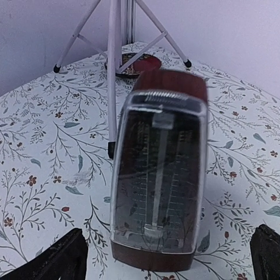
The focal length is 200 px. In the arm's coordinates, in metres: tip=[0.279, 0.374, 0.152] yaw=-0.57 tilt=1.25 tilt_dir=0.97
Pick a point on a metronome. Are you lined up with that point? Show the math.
Metronome: at (159, 169)
Going straight down, the gripper lands at: (160, 273)
Gap right in the picture ≈ -0.005 m
Gap up in the picture ≈ 0.034 m
Picture right, in the arm's axes = (cos(yaw), sin(yaw)) = (cos(-0.57), sin(-0.57)) = (0.842, -0.540)
Picture up, in the arm's axes = (-sin(yaw), cos(yaw)) = (0.540, 0.842)
Move = gap right · picture right + gap up · picture up = -0.005 · (0.842, -0.540) + 0.034 · (0.540, 0.842) = (0.014, 0.031) m
Target = tip + move = (0.279, 0.374) + (0.014, 0.031) = (0.293, 0.405) m
Length of the move = √(0.014² + 0.031²) = 0.034 m
Lined up (within 0.02 m)? 0.034 ≥ 0.02, so no
